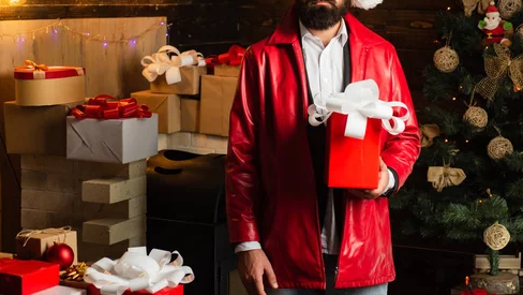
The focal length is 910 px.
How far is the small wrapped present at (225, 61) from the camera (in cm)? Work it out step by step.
Edge pixels: (205, 59), (242, 59)
Real size: about 16.8 cm
Size in pixels = 242 - 205 = 37 px
Depth = focal length * real size / size in pixels = 910 * 16.8 / 37 = 413.2 cm
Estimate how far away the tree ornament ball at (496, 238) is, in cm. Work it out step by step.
Edge pixels: (485, 244), (507, 229)
Real size: about 11.4 cm
Size in pixels = sqrt((507 - 485)^2 + (244 - 229)^2) = 27 px
Depth = focal length * real size / size in pixels = 910 * 11.4 / 27 = 384.2 cm
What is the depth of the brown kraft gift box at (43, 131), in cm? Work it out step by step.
Edge pixels: (3, 105), (74, 105)
Real size: about 26.8 cm
Size in pixels = 74 - 3 = 71 px
Depth = focal length * real size / size in pixels = 910 * 26.8 / 71 = 343.5 cm
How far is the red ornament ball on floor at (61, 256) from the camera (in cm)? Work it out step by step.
Edge pixels: (48, 247), (73, 263)
Real size: about 8.8 cm
Size in pixels = sqrt((73 - 48)^2 + (263 - 247)^2) = 30 px
Depth = focal length * real size / size in pixels = 910 * 8.8 / 30 = 266.9 cm
